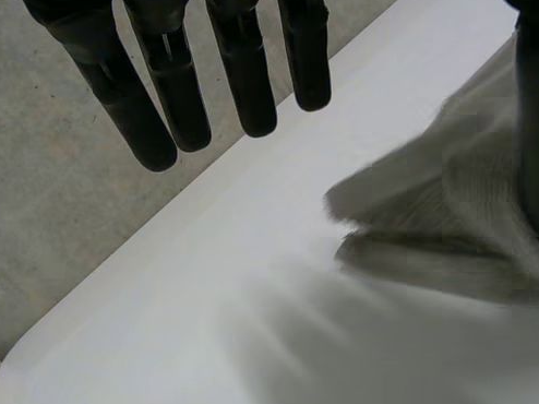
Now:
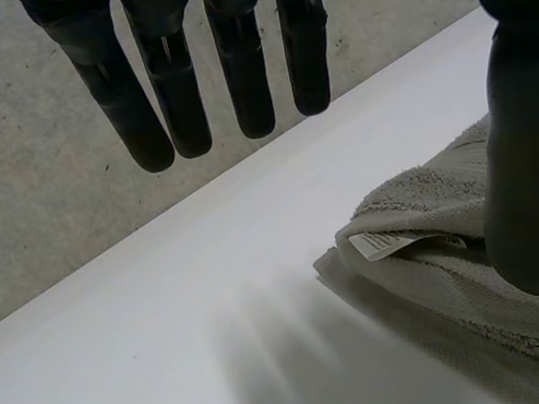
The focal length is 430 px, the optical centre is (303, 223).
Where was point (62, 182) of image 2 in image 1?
[103, 150]
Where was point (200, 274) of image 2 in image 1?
[298, 195]
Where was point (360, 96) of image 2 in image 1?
[386, 25]
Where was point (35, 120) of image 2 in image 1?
[67, 87]
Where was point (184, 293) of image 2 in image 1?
[291, 212]
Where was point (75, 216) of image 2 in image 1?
[120, 183]
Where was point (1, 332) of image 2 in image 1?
[73, 305]
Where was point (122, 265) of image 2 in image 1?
[189, 217]
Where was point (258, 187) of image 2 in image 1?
[314, 119]
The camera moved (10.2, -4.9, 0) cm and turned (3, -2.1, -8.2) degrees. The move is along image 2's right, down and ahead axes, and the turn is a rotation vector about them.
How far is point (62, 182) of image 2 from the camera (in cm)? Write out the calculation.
In image 1: (103, 150)
Lens distortion: small
Corrected for the turn = (103, 150) rotated by (-3, 2.1, 8.2) degrees = (134, 148)
Parallax in x = 134 - 62 = 72 px
Pixels from centre = 134 - 303 = -169 px
Depth = (focal length · move right - pixels from centre · move ahead) / parallax = (430 · 10.2 - (-169) · 0) / 72 = (4386 - 0) / 72 = 4386 / 72 = 60.9 cm
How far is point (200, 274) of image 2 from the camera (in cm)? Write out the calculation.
In image 1: (298, 195)
Lens distortion: small
Corrected for the turn = (298, 195) rotated by (-3, 2.1, 8.2) degrees = (316, 218)
Parallax in x = 316 - 200 = 116 px
Pixels from centre = 316 - 303 = 13 px
Depth = (focal length · move right - pixels from centre · move ahead) / parallax = (430 · 10.2 - 13 · 0) / 116 = (4386 - 0) / 116 = 4386 / 116 = 37.8 cm
